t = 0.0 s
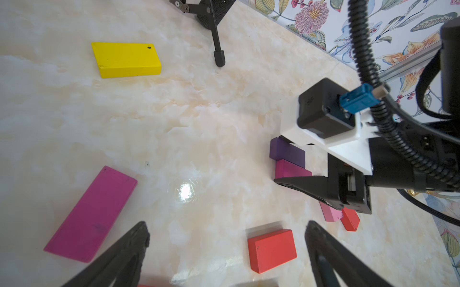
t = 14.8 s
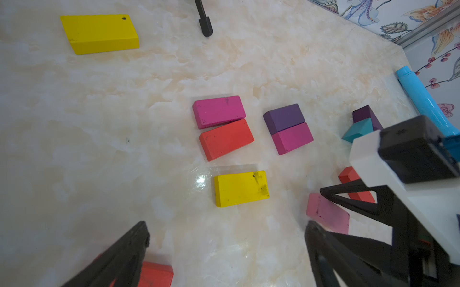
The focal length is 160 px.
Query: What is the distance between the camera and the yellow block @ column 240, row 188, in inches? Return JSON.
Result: {"answer_in": 6.8}
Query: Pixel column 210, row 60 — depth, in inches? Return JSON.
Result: {"answer_in": 8.8}
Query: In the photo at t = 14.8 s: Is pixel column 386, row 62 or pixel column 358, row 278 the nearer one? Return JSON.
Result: {"answer": "pixel column 358, row 278"}
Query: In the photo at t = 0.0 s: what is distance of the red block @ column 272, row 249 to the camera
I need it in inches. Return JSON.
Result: {"answer_in": 7.2}
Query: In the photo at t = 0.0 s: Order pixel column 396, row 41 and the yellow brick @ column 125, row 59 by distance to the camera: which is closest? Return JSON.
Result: {"answer": "yellow brick @ column 125, row 59"}
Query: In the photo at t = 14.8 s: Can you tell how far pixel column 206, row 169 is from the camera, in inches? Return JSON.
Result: {"answer_in": 7.1}
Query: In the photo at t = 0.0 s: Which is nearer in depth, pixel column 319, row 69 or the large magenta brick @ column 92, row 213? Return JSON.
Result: {"answer": "large magenta brick @ column 92, row 213"}
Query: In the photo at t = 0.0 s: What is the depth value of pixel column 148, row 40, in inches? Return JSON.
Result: {"answer_in": 8.1}
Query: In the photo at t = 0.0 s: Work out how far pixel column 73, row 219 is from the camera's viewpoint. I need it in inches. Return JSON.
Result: {"answer_in": 4.6}
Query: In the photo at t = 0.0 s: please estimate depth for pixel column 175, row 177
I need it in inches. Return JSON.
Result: {"answer_in": 6.8}
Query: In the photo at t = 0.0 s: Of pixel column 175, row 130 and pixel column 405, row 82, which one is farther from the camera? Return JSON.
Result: {"answer": "pixel column 405, row 82"}
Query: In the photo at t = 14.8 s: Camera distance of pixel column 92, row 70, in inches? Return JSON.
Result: {"answer_in": 6.4}
